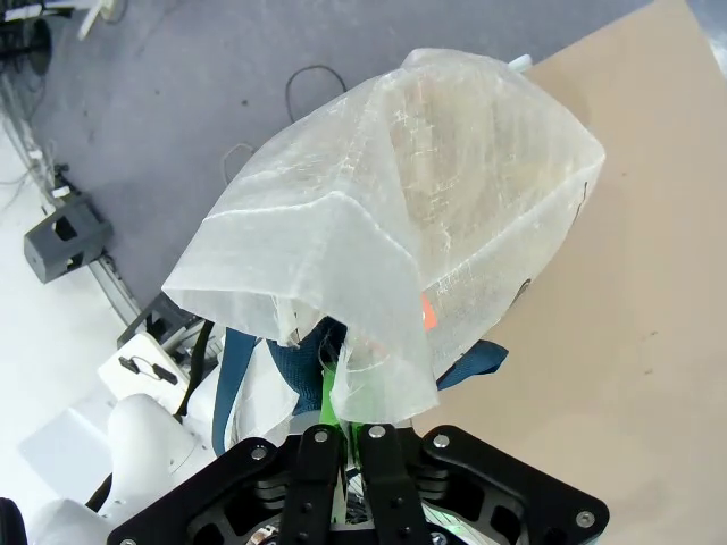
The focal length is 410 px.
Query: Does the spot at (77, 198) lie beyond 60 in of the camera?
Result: yes
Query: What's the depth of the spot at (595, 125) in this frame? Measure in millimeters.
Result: ~313 mm
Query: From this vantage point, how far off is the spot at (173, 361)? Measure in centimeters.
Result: ~97.2 cm
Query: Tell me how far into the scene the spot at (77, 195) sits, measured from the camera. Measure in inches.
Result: ~83.4 in
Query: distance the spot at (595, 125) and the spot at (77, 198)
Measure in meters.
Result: ~2.654 m
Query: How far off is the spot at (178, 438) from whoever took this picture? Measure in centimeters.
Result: ~55.4 cm
